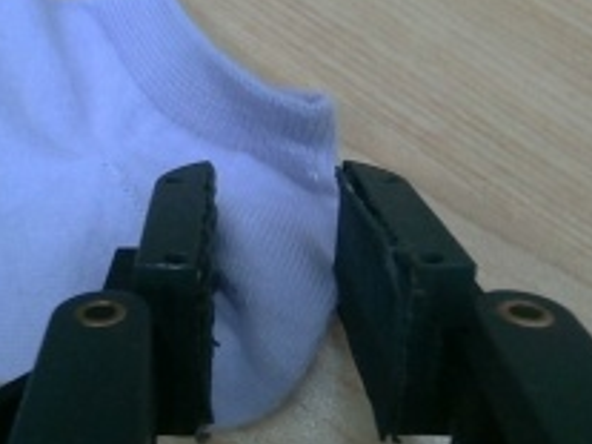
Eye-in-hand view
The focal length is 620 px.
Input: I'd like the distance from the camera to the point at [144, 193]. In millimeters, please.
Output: 101 millimeters
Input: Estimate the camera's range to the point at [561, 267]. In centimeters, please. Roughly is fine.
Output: 12 centimeters
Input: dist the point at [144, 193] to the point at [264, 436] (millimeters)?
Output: 45 millimeters
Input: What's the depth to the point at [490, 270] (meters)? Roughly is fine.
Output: 0.12 meters
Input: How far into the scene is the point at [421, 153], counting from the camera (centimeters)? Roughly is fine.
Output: 13 centimeters
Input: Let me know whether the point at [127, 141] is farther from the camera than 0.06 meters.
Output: yes
